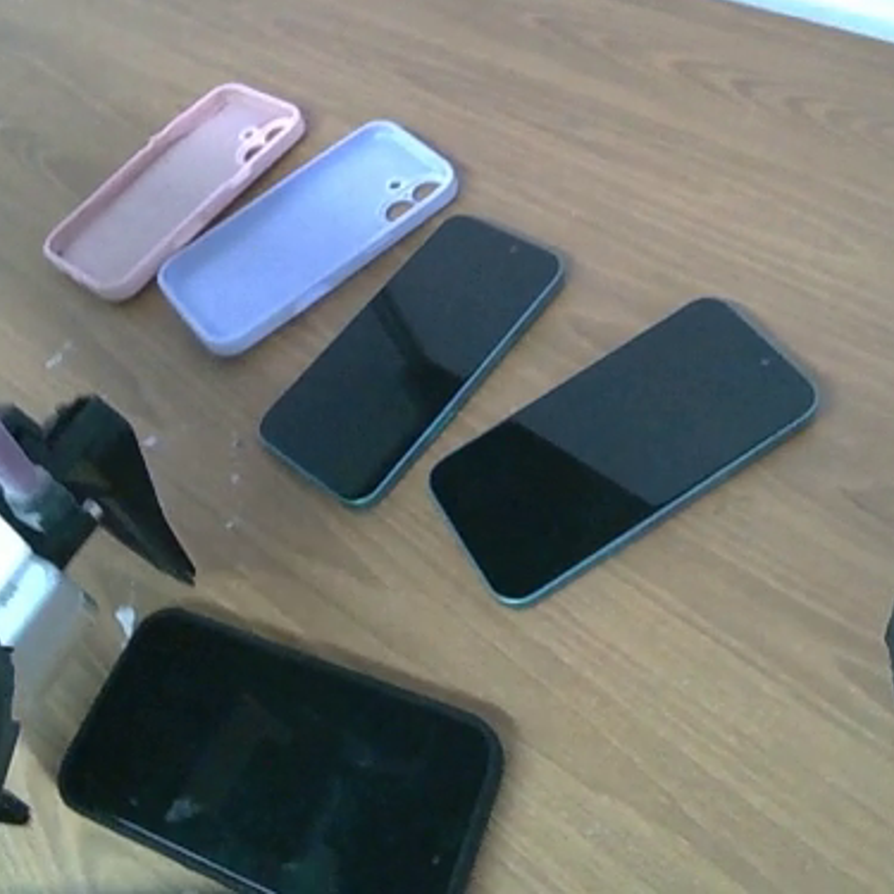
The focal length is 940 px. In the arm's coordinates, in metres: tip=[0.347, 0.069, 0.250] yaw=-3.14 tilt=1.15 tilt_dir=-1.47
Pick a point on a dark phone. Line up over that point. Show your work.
Dark phone: at (282, 773)
Spot straight below the gripper: below the picture
Gap right in the picture ≈ -0.107 m
Gap up in the picture ≈ 0.046 m
Picture right, in the arm's axes = (cos(yaw), sin(yaw)) = (cos(-3.14), sin(-3.14)) = (-1.000, -0.002)
Picture up, in the arm's axes = (-sin(yaw), cos(yaw)) = (0.002, -1.000)
Move = gap right × picture right + gap up × picture up = -0.107 × (-1.000, -0.002) + 0.046 × (0.002, -1.000) = (0.107, -0.046) m
Target = tip + move = (0.347, 0.069) + (0.107, -0.046) = (0.454, 0.023) m
Length of the move = √(0.107² + (-0.046)²) = 0.116 m
Lined up to begin with (within 0.02 m)? 0.116 ≥ 0.02, so no
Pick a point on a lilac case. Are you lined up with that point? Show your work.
Lilac case: at (373, 189)
Spot straight below the gripper: below the picture
Gap right in the picture ≈ -0.088 m
Gap up in the picture ≈ 0.328 m
Picture right, in the arm's axes = (cos(yaw), sin(yaw)) = (cos(-3.14), sin(-3.14)) = (-1.000, -0.002)
Picture up, in the arm's axes = (-sin(yaw), cos(yaw)) = (0.002, -1.000)
Move = gap right × picture right + gap up × picture up = -0.088 × (-1.000, -0.002) + 0.328 × (0.002, -1.000) = (0.089, -0.328) m
Target = tip + move = (0.347, 0.069) + (0.089, -0.328) = (0.436, -0.259) m
Length of the move = √(0.089² + (-0.328)²) = 0.340 m
Lined up (within 0.02 m)? 0.340 ≥ 0.02, so no
